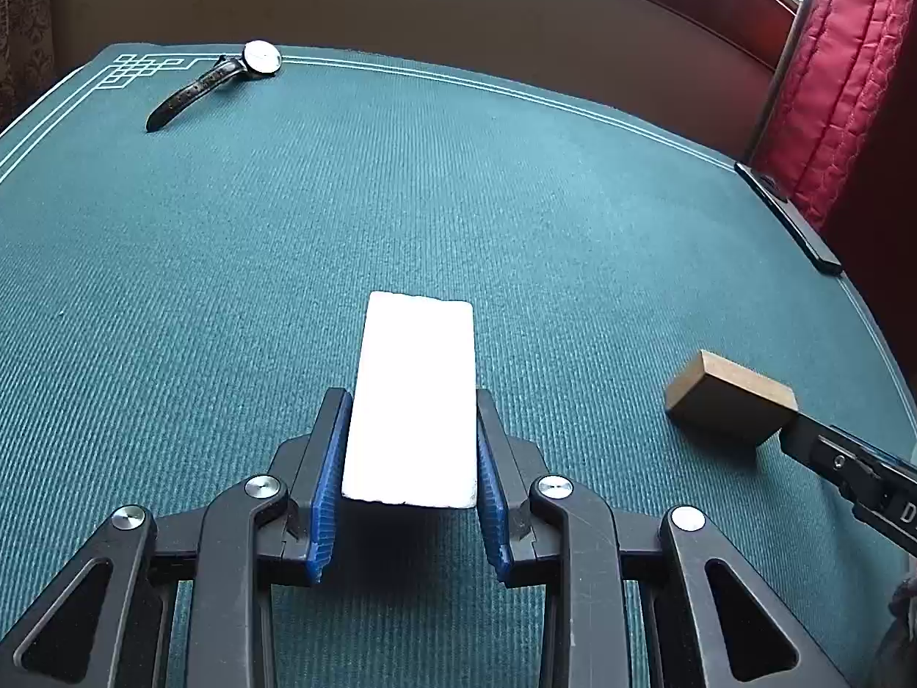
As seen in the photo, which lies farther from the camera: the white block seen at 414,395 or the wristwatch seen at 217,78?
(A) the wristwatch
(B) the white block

A

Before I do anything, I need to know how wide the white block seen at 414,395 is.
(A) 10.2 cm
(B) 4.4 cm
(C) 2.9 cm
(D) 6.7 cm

C

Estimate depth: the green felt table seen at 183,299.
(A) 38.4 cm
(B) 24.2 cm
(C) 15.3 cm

C

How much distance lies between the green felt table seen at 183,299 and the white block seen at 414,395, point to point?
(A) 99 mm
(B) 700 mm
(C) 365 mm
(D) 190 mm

A

